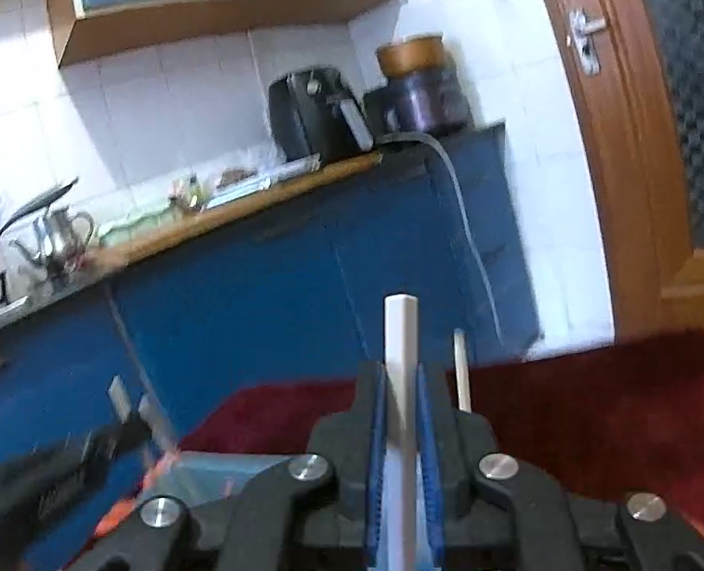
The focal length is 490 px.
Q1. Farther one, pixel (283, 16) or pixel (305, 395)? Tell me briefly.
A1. Pixel (283, 16) is further away.

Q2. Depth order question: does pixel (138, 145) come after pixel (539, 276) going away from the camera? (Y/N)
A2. N

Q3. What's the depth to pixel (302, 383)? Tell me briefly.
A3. About 0.58 meters.

